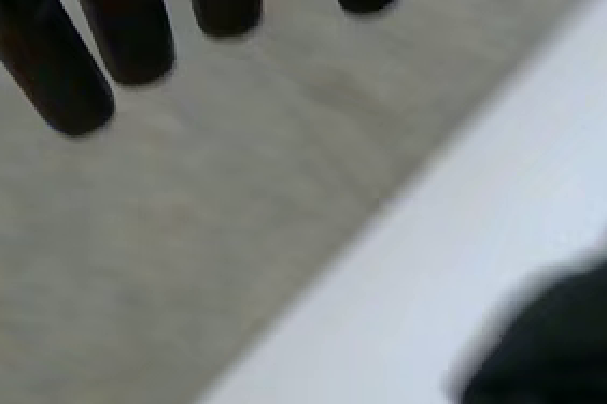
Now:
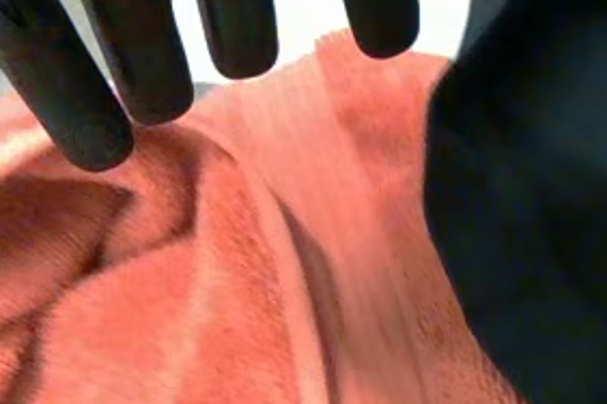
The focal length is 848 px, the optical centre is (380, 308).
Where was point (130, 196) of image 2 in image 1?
out of view
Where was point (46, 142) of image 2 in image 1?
out of view
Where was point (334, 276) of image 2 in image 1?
out of view
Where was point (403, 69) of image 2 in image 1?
out of view
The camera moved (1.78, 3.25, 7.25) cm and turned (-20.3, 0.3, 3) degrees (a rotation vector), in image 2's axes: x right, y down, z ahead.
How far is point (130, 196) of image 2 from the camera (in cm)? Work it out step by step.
Same point in image 1: out of view, so can't triangulate
Estimated depth ≈ 24.4 cm
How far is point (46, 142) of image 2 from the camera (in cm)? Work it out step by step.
Same point in image 1: out of view, so can't triangulate
Estimated depth ≈ 21.2 cm
